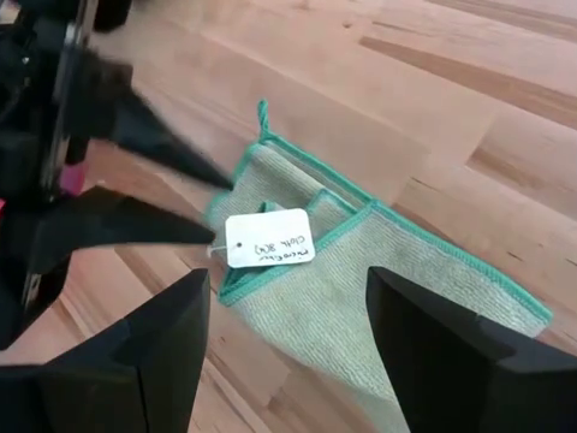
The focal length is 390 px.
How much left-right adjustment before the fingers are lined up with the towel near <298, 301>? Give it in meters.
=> 0.019 right
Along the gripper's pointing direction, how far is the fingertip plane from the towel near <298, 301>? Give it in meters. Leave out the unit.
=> 0.144
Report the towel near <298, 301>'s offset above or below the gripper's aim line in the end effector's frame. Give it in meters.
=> 0.097 down
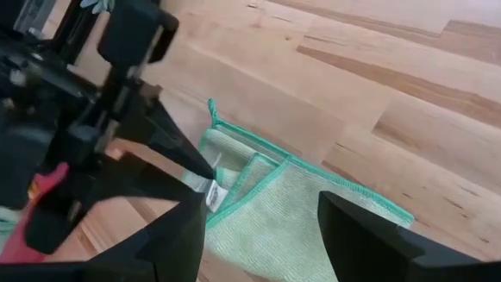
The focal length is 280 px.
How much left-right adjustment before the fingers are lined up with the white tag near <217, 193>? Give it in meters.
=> 0.035 left
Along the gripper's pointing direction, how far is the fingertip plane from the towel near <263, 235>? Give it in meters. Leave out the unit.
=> 0.139
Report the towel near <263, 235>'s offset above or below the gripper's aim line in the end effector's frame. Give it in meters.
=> 0.117 down
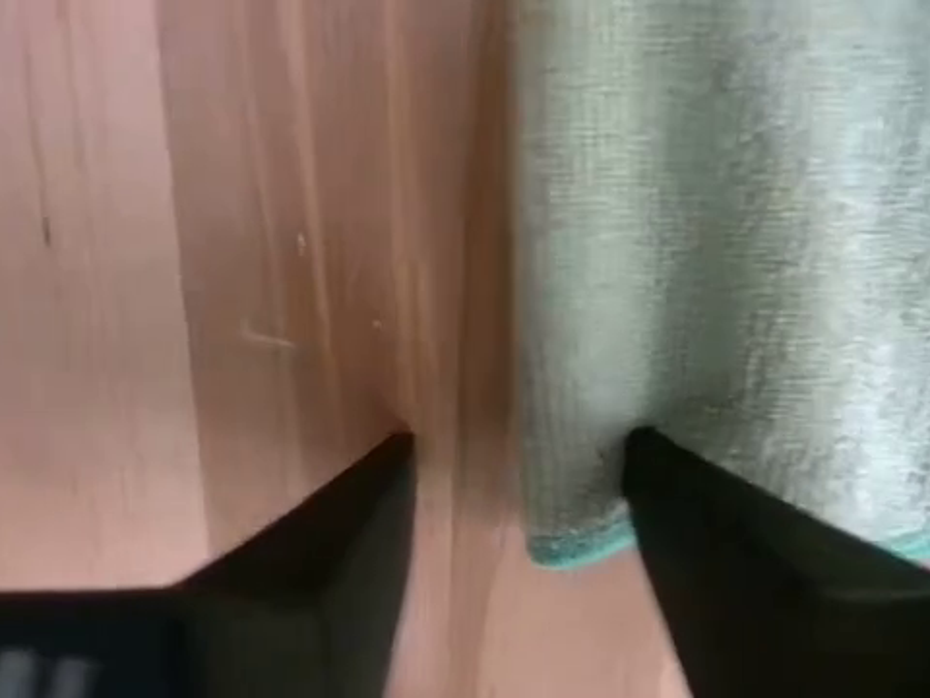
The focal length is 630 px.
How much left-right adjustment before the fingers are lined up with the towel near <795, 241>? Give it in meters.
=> 0.042 right
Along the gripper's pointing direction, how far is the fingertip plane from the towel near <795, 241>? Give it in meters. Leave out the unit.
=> 0.005
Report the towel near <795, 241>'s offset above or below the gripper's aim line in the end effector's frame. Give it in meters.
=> 0.037 up
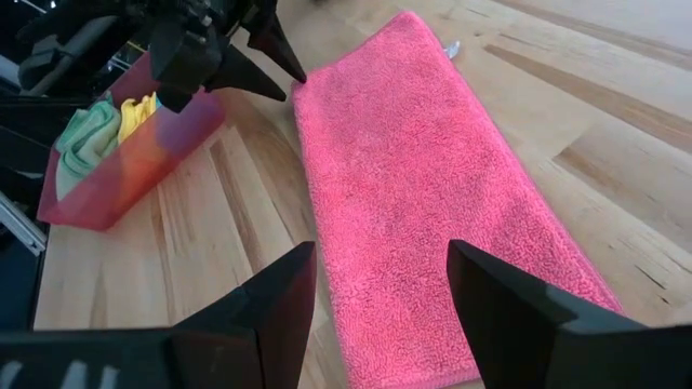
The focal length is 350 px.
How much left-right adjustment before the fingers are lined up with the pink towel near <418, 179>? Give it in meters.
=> 0.038 right
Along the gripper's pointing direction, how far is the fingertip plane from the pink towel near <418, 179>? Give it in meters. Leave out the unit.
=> 0.148
